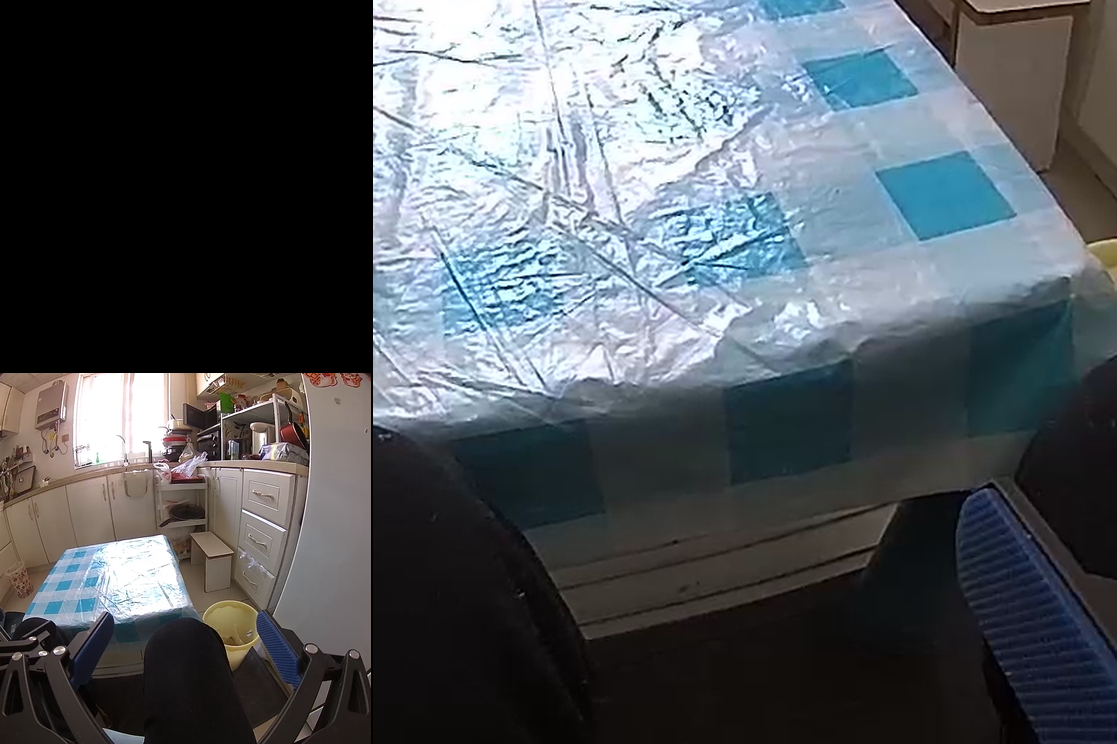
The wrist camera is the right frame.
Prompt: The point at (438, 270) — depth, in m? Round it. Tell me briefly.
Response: Estimated at 0.39 m.

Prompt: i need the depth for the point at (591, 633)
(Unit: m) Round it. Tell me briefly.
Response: Estimated at 0.72 m.

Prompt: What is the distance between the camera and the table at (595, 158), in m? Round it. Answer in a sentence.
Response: The table at (595, 158) sits about 0.44 m away.

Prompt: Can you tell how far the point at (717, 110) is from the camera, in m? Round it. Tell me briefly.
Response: 0.47 m from the camera.

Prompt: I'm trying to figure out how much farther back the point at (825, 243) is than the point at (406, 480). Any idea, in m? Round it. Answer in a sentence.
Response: That's about 0.19 m.

